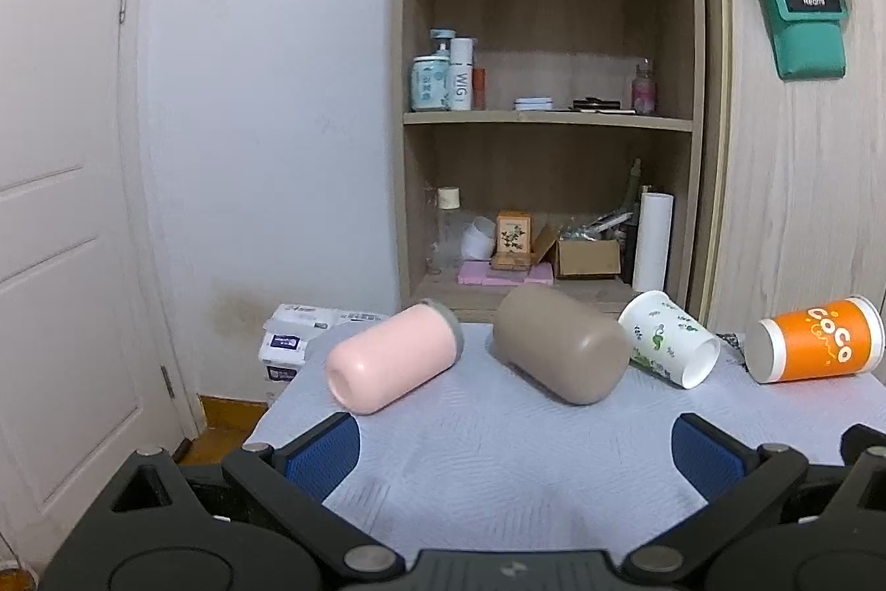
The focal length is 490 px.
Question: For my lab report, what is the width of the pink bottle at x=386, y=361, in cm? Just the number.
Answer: 5.8

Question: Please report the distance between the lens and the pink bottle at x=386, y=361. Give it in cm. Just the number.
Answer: 35.1

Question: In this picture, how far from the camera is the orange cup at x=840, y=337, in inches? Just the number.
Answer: 14.8

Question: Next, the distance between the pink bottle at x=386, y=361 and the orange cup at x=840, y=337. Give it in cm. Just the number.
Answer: 40.0

